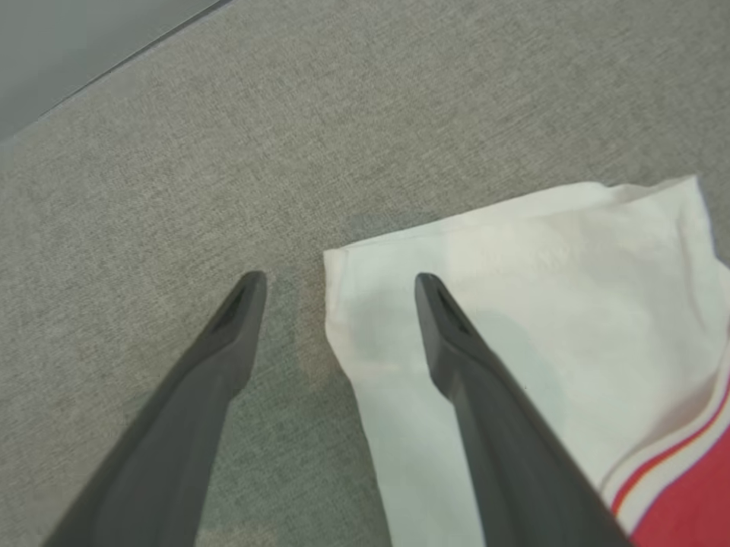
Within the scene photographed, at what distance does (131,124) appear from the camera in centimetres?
14.3

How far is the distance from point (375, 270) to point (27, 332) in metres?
0.13

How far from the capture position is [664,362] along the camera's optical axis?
0.13m

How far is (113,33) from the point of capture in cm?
38.1

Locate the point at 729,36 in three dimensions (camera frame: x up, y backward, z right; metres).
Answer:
(0.094, -0.148, 0.145)

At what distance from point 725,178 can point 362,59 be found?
142 millimetres

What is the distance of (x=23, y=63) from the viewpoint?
0.35 meters

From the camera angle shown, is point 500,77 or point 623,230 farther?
point 500,77

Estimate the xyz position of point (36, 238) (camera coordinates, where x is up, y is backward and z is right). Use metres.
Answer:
(0.014, -0.134, -0.131)

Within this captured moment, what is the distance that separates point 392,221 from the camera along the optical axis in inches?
5.28

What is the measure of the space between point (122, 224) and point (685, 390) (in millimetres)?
203

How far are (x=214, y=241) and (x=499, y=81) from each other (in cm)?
12.3

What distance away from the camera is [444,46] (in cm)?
14.5

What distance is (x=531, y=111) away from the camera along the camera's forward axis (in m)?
0.14

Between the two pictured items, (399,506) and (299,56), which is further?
(299,56)

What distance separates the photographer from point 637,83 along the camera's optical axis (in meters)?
0.14

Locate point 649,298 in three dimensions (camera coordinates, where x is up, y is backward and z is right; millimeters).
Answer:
(-8, -125, 90)

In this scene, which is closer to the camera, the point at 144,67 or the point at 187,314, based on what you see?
the point at 187,314

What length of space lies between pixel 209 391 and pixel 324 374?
61mm

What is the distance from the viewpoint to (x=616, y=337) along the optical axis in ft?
0.42
